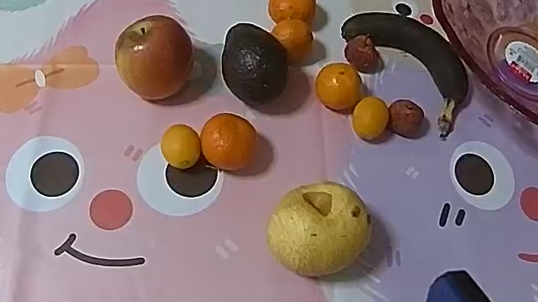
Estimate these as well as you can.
**Suppose the yellow round pear is centered in the frame; which way should the camera turn to center the blackened banana instead, left or right?
A: right
B: left**
A: right

**Rejecting the object shown higher in the frame, which of the blackened banana or the yellow round pear would be chosen?
A: the blackened banana
B: the yellow round pear**
B: the yellow round pear

**If the image were rotated 90 degrees clockwise, would the blackened banana be below or above the red apple?
A: above
B: below**
B: below

**If you extend the line from the red apple through the yellow round pear beyond the yellow round pear, does it keep heading left or right horizontally?
A: left
B: right**
B: right

